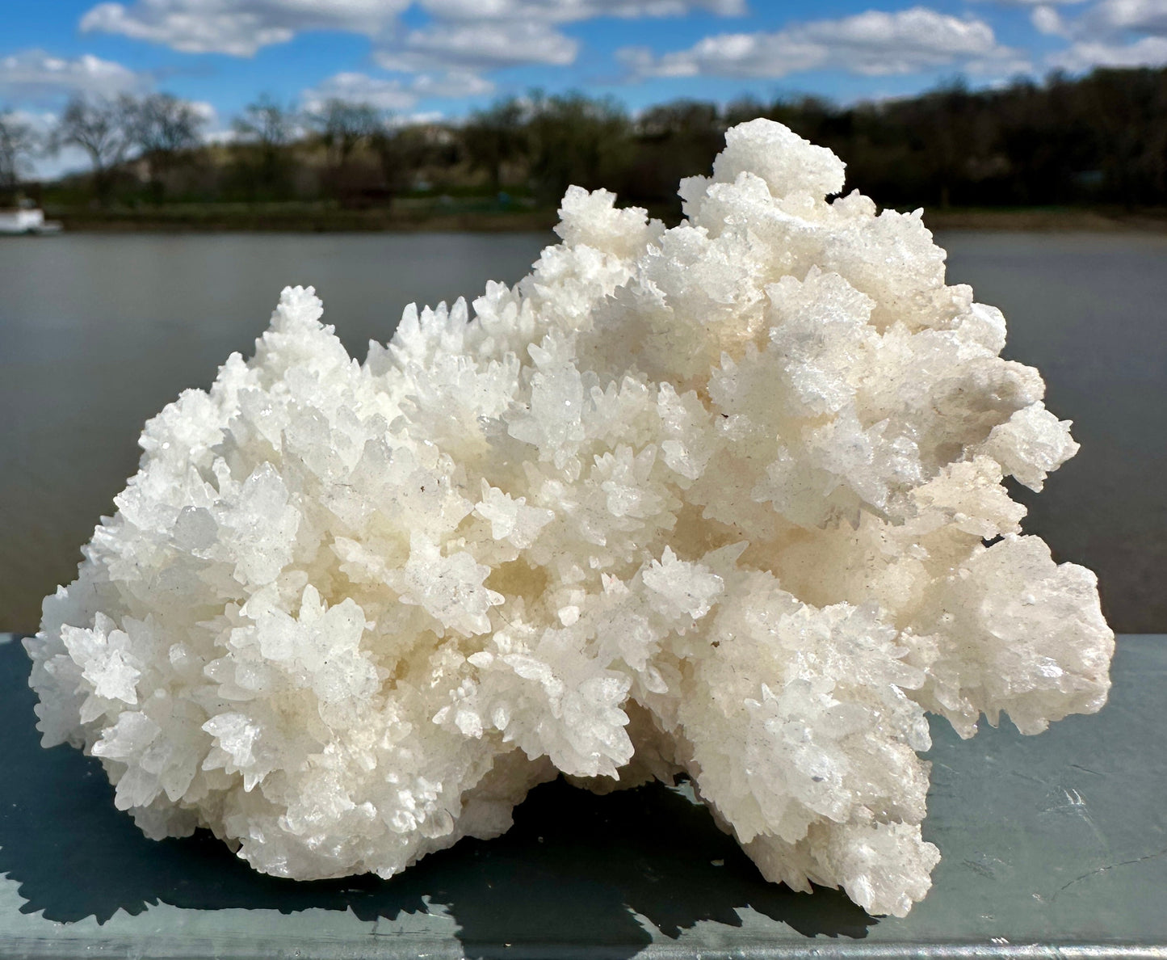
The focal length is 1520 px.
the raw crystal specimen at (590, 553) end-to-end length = 4.8 in.
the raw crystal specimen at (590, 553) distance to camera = 7.0 in.
